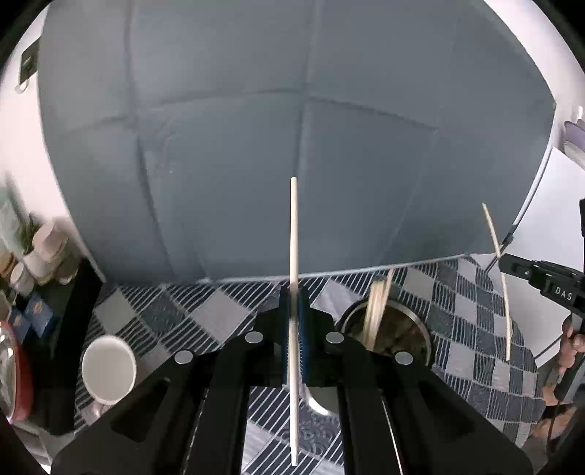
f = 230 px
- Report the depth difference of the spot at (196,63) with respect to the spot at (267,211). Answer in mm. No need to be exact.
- Approx. -146mm
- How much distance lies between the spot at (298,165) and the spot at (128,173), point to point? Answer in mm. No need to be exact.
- Approx. 228mm
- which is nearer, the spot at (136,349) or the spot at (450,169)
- The spot at (136,349)
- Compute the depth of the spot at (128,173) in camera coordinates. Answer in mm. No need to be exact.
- Approx. 230mm
